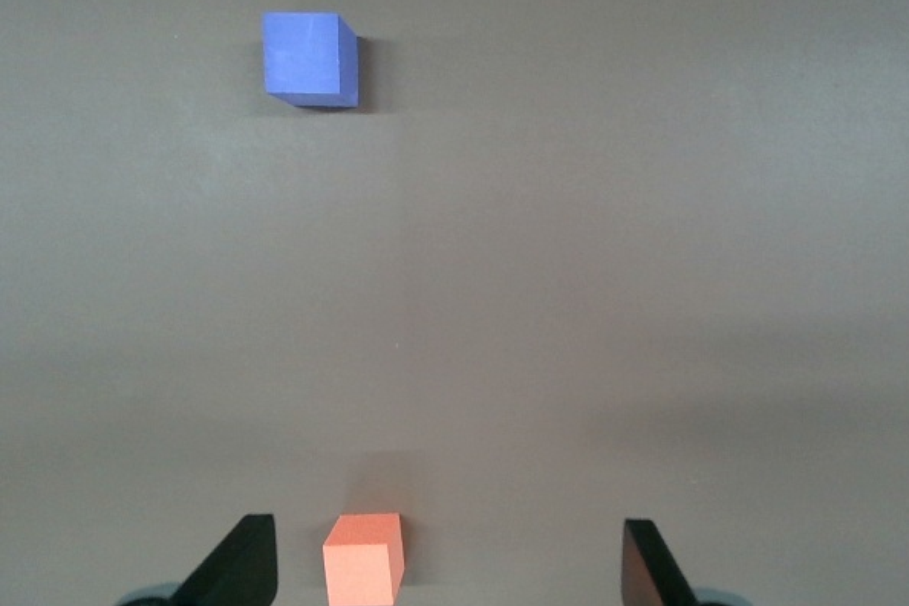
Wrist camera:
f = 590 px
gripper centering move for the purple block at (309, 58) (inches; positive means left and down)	[5.1, -8.8]
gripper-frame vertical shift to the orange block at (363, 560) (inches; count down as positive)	8.2
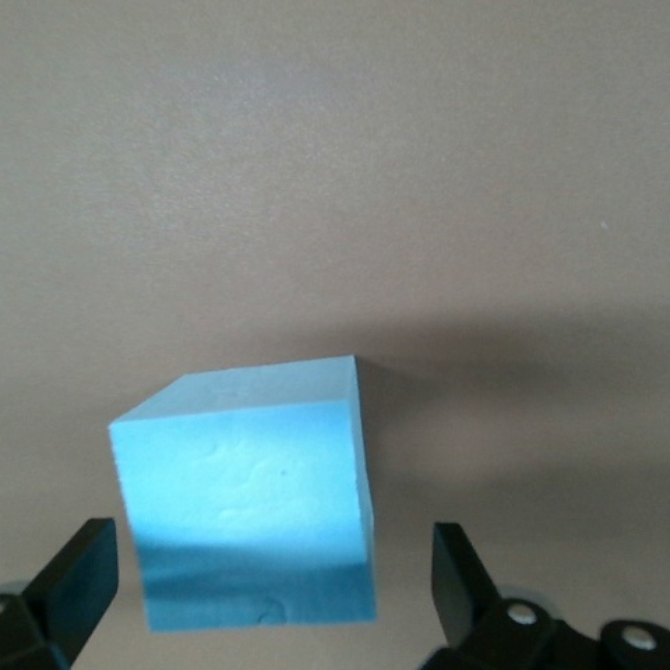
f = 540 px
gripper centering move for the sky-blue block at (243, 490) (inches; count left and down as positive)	[0.3, -1.1]
